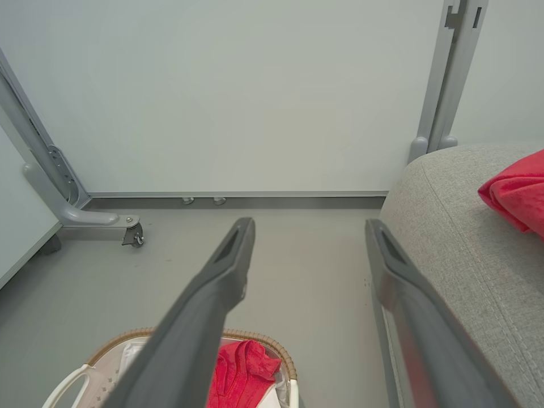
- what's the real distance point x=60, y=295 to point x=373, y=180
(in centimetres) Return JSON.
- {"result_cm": 78}
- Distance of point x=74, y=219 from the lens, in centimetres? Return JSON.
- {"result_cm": 72}
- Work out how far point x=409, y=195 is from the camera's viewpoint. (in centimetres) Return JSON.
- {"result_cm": 35}
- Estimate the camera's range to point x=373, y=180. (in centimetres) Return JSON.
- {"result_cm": 69}
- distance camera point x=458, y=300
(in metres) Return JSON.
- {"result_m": 0.23}
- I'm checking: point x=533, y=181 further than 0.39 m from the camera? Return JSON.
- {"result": false}
